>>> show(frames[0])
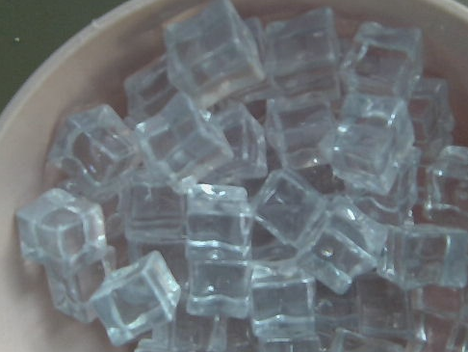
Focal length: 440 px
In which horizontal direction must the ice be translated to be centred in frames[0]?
right

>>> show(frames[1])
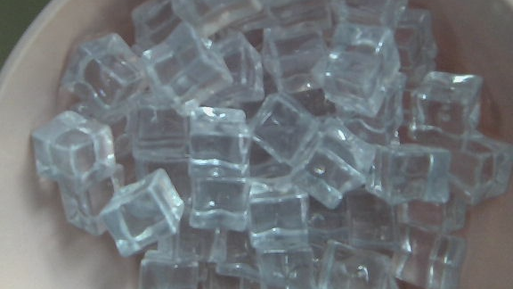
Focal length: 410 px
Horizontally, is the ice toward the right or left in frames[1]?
left

